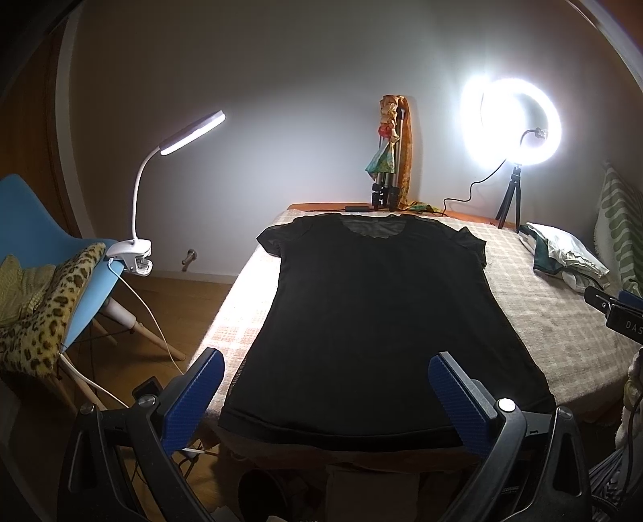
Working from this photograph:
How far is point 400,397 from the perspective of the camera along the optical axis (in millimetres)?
249

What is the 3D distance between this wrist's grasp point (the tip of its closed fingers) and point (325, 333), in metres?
0.205

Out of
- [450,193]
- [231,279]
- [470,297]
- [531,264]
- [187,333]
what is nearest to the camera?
[470,297]

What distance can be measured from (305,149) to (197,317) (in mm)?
716

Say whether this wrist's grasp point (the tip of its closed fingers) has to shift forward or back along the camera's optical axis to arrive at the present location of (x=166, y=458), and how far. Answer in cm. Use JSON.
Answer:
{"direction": "back", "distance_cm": 9.1}

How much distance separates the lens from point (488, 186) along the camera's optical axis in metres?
0.630

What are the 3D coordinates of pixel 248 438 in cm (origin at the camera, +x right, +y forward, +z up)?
(-8.3, 22.2, -17.9)

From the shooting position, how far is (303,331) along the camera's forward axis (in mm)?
335

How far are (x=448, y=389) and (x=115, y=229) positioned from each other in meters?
1.472

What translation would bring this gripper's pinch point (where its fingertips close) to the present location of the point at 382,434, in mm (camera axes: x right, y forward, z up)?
(63, 86, -132)

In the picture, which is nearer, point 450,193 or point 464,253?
point 464,253

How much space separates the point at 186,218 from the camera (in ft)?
2.840

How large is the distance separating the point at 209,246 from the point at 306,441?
889mm

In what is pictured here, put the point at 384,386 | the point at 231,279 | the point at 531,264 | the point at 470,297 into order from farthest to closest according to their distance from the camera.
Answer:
1. the point at 231,279
2. the point at 531,264
3. the point at 470,297
4. the point at 384,386

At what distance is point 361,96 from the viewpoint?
0.552 m

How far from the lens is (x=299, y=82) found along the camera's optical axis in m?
0.546

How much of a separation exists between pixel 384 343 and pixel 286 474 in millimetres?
426

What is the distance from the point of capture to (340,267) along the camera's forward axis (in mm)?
449

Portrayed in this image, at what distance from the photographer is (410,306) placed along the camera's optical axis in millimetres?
363

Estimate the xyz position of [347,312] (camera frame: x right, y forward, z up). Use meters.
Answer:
(0.035, 0.360, -0.053)

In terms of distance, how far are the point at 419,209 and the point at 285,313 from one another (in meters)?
0.537

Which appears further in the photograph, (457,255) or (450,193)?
(450,193)

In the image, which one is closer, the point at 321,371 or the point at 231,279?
the point at 321,371

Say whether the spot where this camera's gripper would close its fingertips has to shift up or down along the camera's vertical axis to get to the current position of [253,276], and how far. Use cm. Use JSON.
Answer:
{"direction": "up", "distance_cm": 3.5}

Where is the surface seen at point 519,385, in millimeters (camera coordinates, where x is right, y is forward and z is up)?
(262, 228, -146)

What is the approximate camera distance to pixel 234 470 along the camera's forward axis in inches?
17.29

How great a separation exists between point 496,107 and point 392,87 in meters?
0.325
